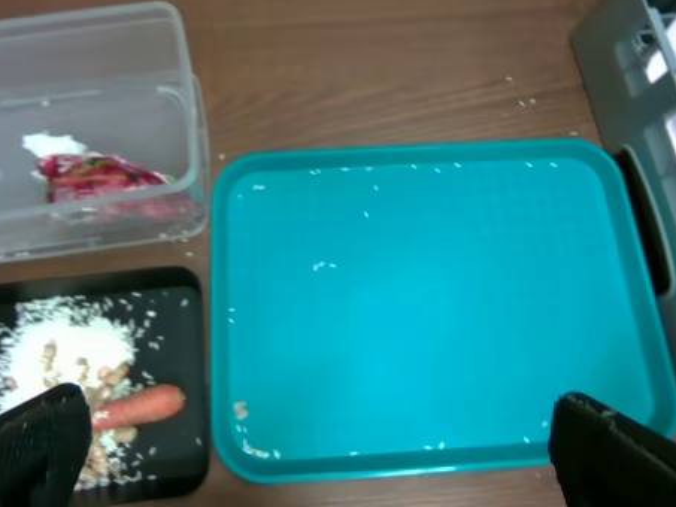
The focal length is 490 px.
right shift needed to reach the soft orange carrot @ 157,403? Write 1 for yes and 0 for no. 0
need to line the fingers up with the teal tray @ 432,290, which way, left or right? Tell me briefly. Easy: right.
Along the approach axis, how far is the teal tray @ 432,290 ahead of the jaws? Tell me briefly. Something like 324mm.
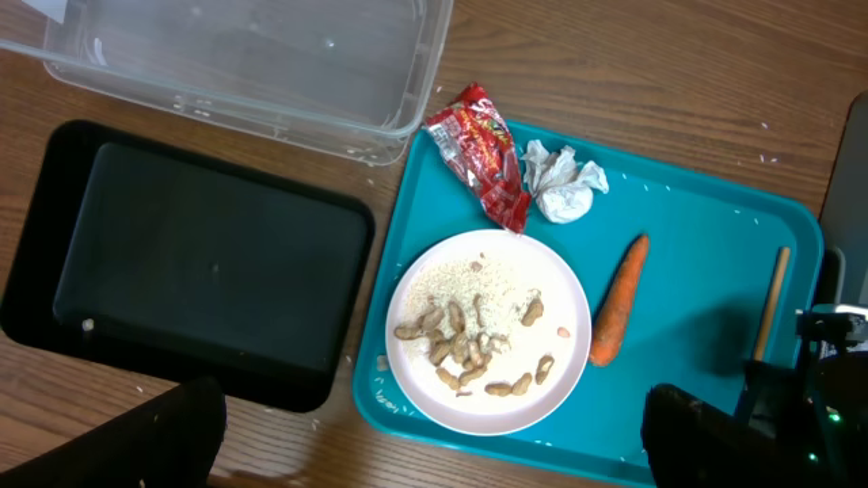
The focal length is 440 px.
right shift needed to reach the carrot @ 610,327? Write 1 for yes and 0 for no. 1
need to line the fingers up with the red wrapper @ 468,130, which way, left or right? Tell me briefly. Easy: right.
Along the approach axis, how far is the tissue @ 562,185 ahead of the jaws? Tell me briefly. Something like 303mm.
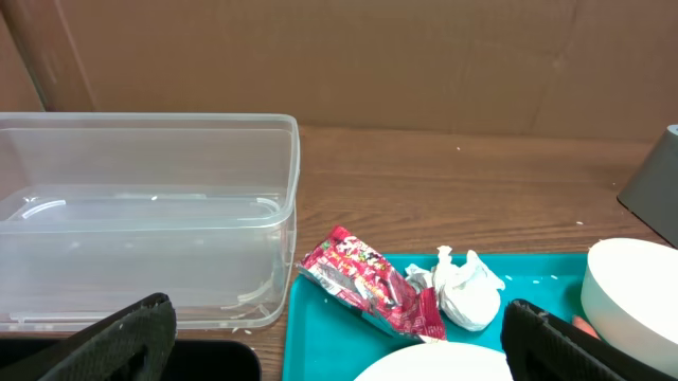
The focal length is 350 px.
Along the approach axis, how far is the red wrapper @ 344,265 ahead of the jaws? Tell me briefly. Something like 168mm.
